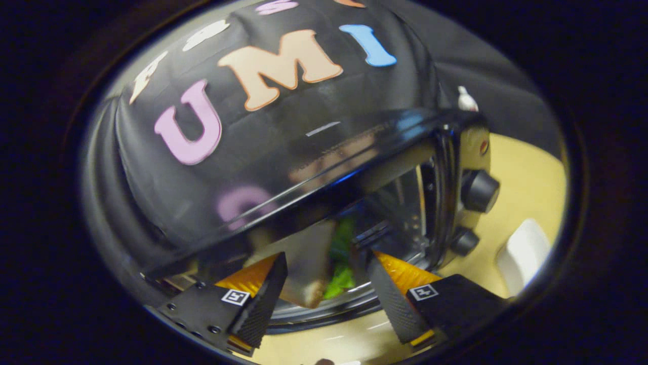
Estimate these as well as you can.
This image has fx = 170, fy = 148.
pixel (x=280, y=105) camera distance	0.453 m
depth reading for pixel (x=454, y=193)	0.080 m
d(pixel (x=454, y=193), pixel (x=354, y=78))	0.588 m
